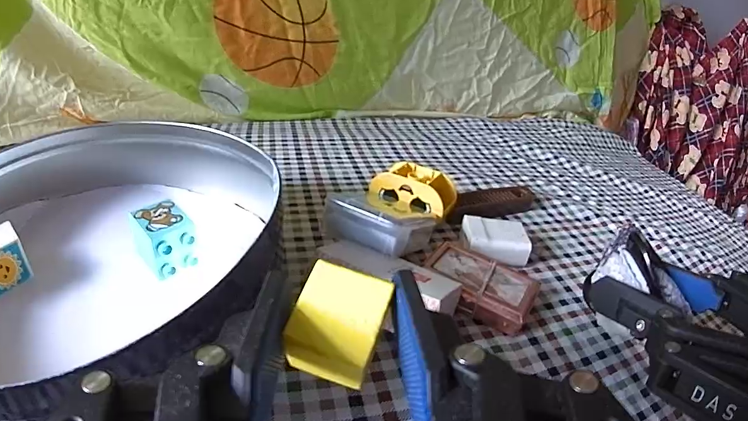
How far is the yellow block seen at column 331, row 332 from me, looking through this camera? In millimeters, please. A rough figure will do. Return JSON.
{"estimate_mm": 101}

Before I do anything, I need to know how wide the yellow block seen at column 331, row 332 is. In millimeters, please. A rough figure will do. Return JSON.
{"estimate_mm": 25}

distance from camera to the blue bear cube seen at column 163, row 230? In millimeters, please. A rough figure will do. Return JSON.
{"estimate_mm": 208}

